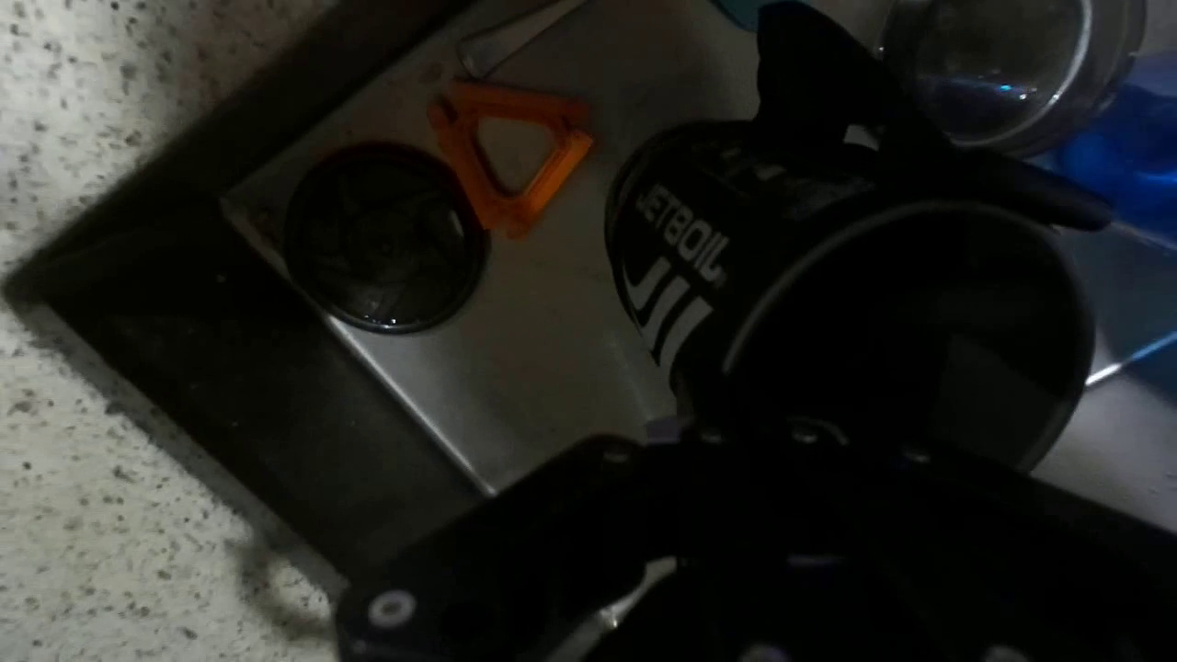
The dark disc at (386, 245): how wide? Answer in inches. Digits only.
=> 4.3
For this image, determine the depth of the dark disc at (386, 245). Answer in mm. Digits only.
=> 382
